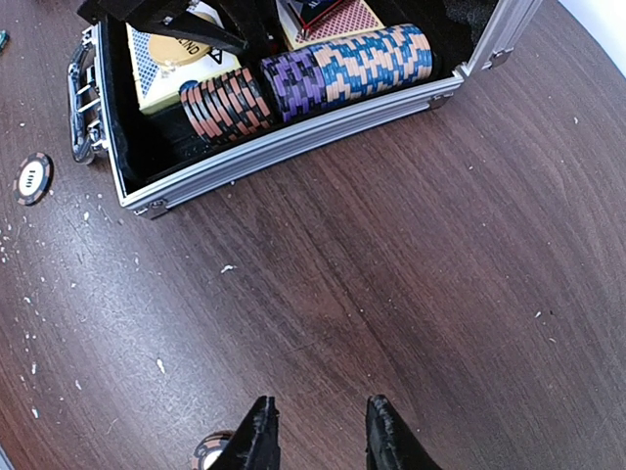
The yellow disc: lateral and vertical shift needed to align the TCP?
left: 9.3cm; up: 12.1cm
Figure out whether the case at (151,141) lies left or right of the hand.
left
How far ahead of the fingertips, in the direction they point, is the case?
11.4cm
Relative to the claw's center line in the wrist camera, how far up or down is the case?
up: 6.7cm
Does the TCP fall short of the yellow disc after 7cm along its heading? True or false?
true
